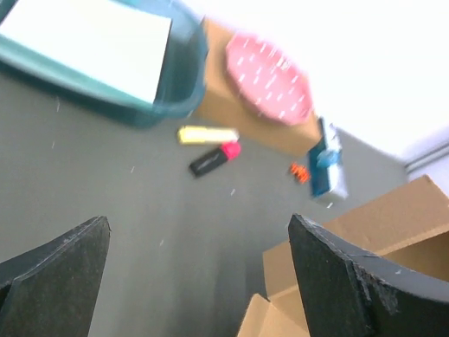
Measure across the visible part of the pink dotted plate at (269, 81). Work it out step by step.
Actual size: about 19.1 cm
Edge pixels: (230, 43), (306, 118)
Apparent size = sqrt((306 - 230)^2 + (118 - 43)^2) = 107 px
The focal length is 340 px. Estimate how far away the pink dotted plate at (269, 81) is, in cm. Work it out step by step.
Depth = focal length * actual size / apparent size = 340 * 19.1 / 107 = 60.7 cm
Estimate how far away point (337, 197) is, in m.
0.639
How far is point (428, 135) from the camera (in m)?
0.882
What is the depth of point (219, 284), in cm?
44.9
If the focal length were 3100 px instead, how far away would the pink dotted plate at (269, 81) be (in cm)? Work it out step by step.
Depth = focal length * actual size / apparent size = 3100 * 19.1 / 107 = 553.4 cm
